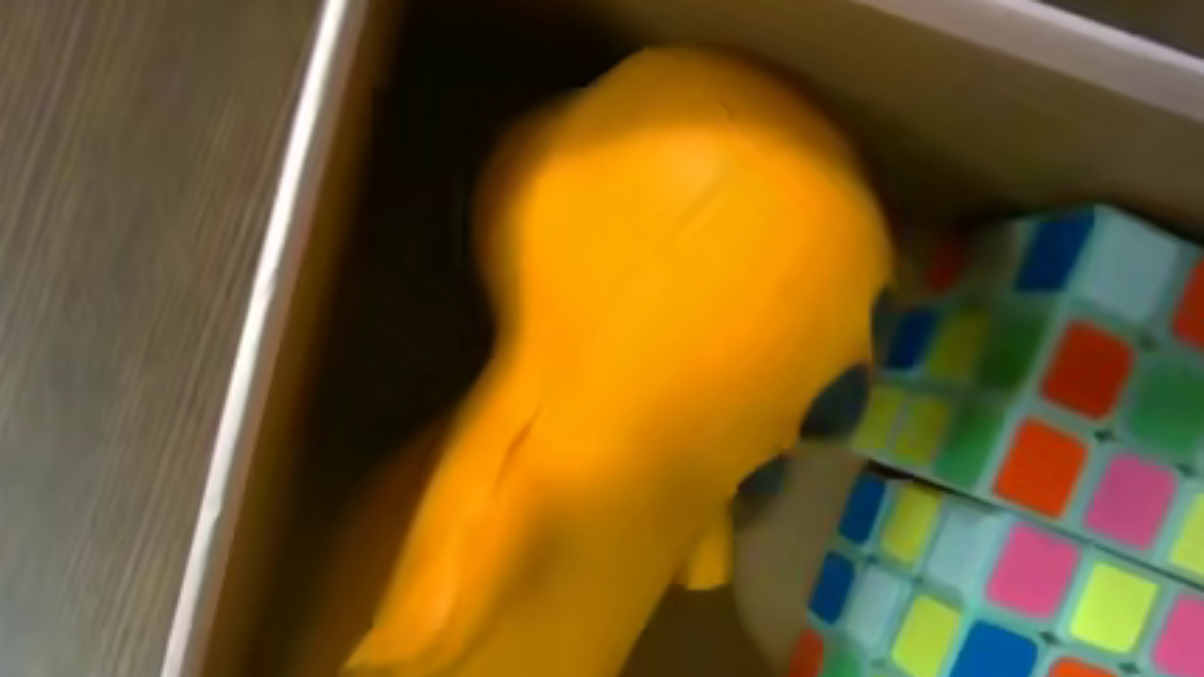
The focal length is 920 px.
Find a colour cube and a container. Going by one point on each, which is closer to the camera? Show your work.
Colour cube: at (1106, 368), depth ≈ 16.5 cm
Container: at (1013, 108), depth ≈ 13.4 cm
Depths: 13.4 < 16.5
Closer: container
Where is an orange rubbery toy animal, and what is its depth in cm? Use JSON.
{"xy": [680, 227], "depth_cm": 13.1}
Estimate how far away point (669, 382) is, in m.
0.13
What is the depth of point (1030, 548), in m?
0.17
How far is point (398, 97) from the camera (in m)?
0.20
